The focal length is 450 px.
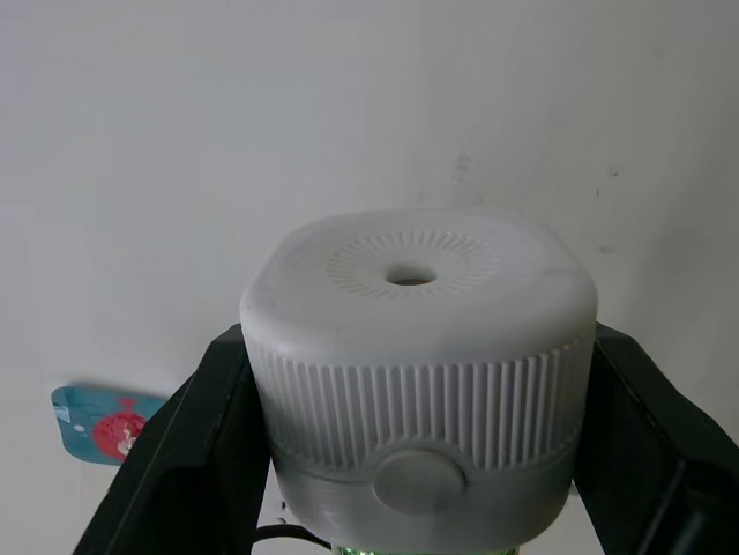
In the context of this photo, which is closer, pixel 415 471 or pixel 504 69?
pixel 415 471

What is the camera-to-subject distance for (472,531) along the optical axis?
7.0 cm

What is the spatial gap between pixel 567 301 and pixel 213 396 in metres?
0.052

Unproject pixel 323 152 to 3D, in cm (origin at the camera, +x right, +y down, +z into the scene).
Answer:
(-1.7, -4.8, 17.4)

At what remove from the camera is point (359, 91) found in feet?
0.530

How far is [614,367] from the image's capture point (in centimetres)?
6.9

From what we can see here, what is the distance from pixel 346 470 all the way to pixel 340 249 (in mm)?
38

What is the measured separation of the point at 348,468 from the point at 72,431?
24.2cm

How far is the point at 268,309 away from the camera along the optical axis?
67 mm

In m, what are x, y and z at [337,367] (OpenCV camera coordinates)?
(-0.004, 0.012, 0.060)

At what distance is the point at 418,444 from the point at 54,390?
0.824 feet

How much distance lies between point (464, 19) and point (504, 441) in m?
0.138

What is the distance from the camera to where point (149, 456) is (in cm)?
5.9

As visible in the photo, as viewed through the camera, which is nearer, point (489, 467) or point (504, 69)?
point (489, 467)

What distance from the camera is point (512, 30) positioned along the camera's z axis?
149 mm

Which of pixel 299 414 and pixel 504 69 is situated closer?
pixel 299 414

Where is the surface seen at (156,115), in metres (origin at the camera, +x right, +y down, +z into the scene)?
(-0.079, -0.060, 0.166)

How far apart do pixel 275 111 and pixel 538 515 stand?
0.492 ft

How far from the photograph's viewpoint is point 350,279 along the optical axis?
0.247 feet

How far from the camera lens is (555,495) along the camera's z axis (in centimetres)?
7.2

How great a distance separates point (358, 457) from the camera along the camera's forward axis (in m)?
0.065
